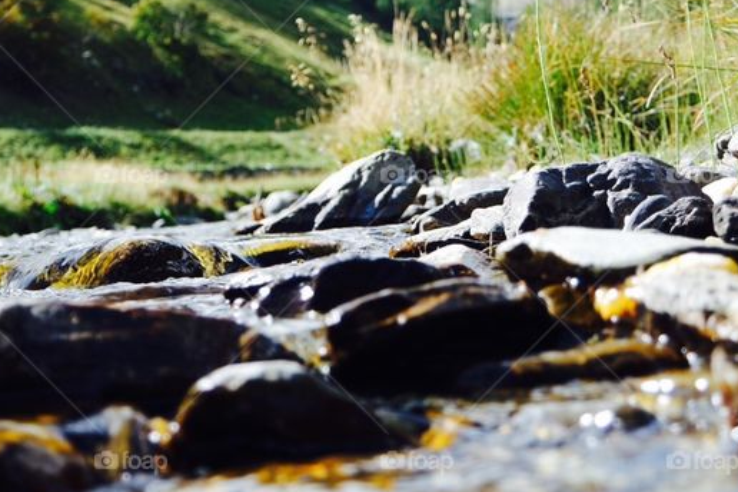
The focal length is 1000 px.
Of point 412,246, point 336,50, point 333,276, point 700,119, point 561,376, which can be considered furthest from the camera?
point 336,50

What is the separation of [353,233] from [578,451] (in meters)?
4.40

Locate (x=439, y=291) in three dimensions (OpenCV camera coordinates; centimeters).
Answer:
(21, 14, 302)

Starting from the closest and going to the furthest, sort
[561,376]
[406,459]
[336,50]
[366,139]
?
[406,459] < [561,376] < [366,139] < [336,50]

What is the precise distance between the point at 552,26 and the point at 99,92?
3644 cm

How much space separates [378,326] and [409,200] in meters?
4.65

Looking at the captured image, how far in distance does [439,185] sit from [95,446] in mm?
6253

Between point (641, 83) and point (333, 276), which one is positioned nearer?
point (333, 276)

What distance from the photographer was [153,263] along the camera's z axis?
200 inches

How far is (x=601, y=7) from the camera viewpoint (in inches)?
326

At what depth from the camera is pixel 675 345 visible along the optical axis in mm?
2860

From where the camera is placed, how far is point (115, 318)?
2.91 meters

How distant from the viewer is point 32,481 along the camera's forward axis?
2172mm

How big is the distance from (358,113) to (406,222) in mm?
3832

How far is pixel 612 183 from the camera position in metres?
4.82

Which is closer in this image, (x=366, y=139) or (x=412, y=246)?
(x=412, y=246)

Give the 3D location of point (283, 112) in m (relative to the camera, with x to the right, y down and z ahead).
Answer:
(-4.11, -6.49, 48.09)

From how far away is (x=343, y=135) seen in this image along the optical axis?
1111 cm

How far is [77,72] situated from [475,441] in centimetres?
4186

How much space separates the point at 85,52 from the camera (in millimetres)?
42704

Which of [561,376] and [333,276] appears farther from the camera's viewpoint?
[333,276]

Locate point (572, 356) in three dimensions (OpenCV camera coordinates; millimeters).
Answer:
(568, 308, 2775)

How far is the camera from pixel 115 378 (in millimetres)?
2792
